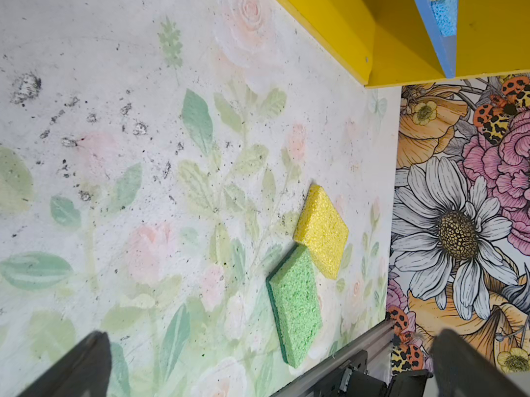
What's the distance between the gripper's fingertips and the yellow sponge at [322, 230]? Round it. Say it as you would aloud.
thirty-five centimetres
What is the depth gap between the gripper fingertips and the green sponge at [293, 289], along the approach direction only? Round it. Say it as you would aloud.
twenty-one centimetres
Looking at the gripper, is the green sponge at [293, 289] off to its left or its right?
right
